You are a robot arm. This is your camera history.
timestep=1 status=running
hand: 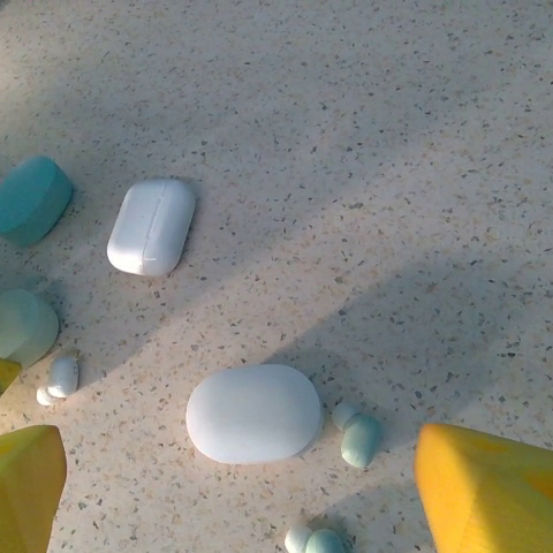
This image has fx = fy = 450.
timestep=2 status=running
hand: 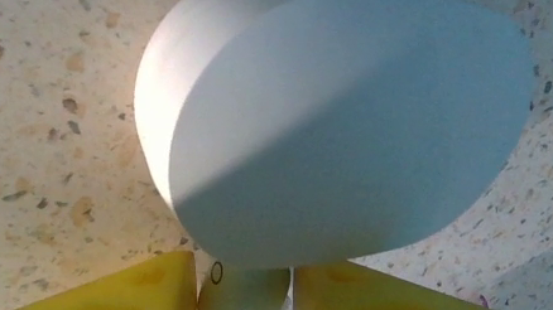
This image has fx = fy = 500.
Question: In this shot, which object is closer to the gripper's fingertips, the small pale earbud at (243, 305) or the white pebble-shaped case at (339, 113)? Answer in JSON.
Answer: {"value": "small pale earbud"}

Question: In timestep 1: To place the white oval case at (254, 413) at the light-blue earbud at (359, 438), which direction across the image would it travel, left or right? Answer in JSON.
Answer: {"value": "right"}

